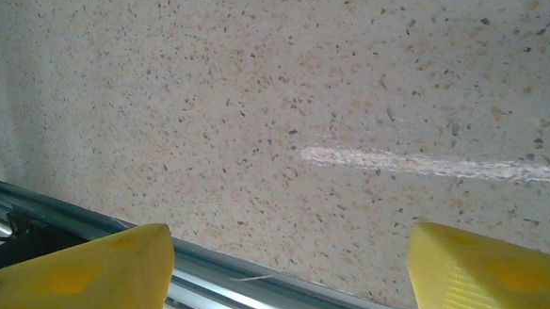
Determine if the end effector, advanced 70 mm along its pointing direction, would still be short of the metal rail at 264,289.
Yep
Please report the left/right offset of the metal rail at 264,289 from the gripper. In millimetres, please. Count right as positive.
-16
Vertical offset of the metal rail at 264,289 w.r.t. gripper axis, end-effector frame. In millimetres, please. Use signs: + is up.
-156
